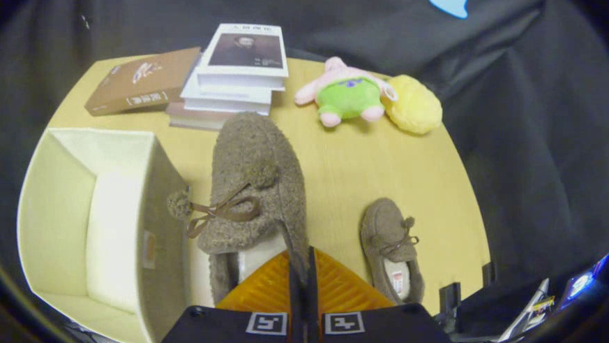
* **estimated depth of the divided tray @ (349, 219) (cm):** not in the image
* **depth to the tabletop @ (356, 169) (cm):** 44
* **books position in the image:** (238, 71)
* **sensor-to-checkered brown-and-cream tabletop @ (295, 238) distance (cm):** no checkered brown-and-cream tabletop in this image
* **point (404, 180) camera depth (cm):** 45
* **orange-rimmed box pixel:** can't see any orange-rimmed box
* **nearer of point (323, 103) and point (347, 56):** point (323, 103)
